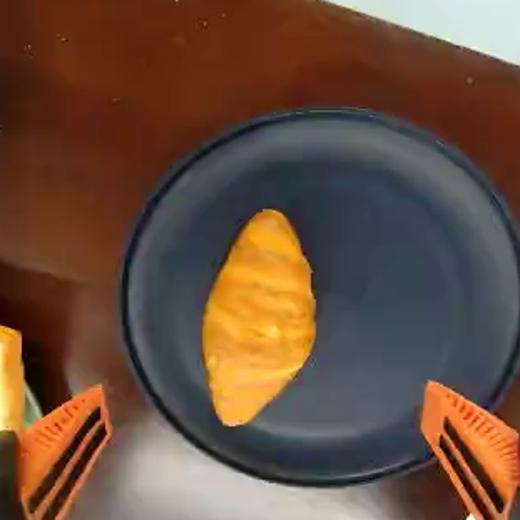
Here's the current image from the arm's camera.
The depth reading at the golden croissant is 8.8 inches.
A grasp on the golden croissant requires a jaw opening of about 2.5 inches.
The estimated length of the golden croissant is 4.8 inches.
